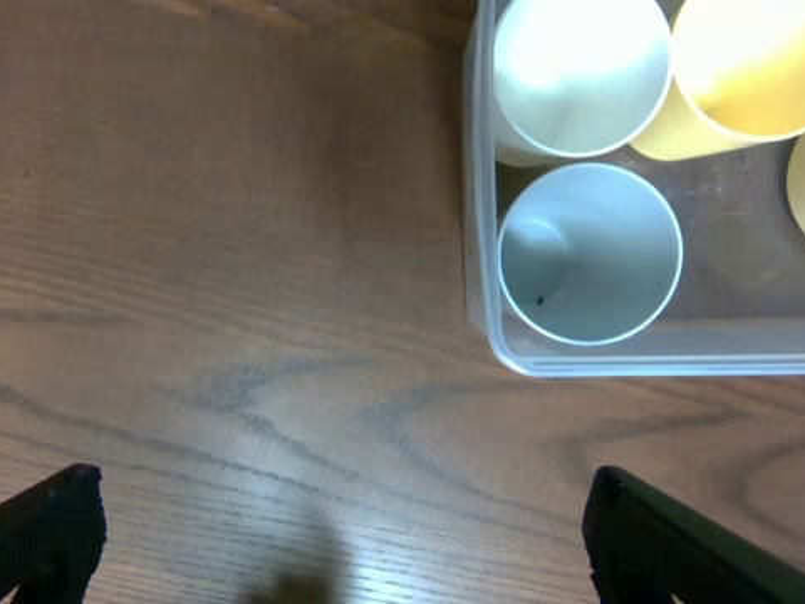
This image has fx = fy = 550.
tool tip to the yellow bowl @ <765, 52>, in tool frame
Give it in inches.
7.6 in to the right, 2.6 in up and 7.7 in forward
